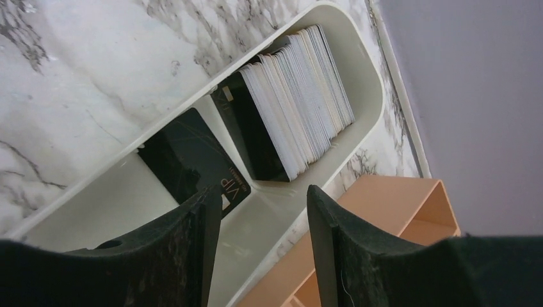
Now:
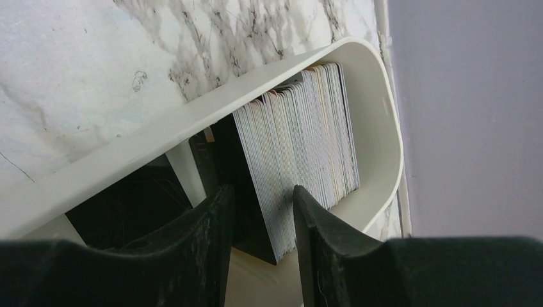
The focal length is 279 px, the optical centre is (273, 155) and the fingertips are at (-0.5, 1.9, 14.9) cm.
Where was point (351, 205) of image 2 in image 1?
[348, 136]
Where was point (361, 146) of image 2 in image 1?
[349, 86]
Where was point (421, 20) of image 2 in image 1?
out of view
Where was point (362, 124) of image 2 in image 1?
[346, 68]
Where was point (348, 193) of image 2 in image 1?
[345, 127]
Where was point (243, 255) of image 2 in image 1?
[262, 183]
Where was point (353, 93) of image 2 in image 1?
[334, 45]
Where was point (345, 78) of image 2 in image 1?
[325, 35]
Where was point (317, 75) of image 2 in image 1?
[301, 37]
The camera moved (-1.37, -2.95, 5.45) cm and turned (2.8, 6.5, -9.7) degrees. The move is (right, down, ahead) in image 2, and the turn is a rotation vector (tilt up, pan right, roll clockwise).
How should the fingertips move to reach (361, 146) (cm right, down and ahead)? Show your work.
Match in image 1: (349, 86)
Lens distortion: small
Corrected for the turn = (349, 86) rotated by (-2.8, -6.5, 9.7) degrees = (324, 112)
Parallax in x = 324 - 361 = -37 px
Pixels from centre = 324 - 273 = 51 px
Depth = (focal length * move right - pixels from centre * move ahead) / parallax = (279 * (-1.37) - 51 * 5.45) / (-37) = (-382.23 - 277.95) / (-37) = -660.18 / (-37) = 17.8 cm
Right of the camera = (x - centre x) * depth / focal length = (361 - 273) * 17.8 / 279 = 5.6 cm
Down from the camera = (y - centre y) * depth / focal length = (146 - 155) * 17.8 / 279 = -0.6 cm
Offset = (right, down, depth) - fingertips = (5.6, -0.6, 17.8) - (-0.5, 1.9, 14.9) = (6.1, -2.5, 2.9) cm
Between the fingers? no
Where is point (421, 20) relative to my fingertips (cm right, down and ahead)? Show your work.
Match in image 1: out of view, so can't triangulate
Estimated depth ≈ 29.1 cm
Right of the camera ≈ 15.7 cm
Down from the camera ≈ -14.3 cm
Offset = (right, down, depth) - fingertips = (15.7, -14.3, 29.1) - (-0.5, 1.9, 14.9) = (16.2, -16.2, 14.2) cm
Between the fingers? no
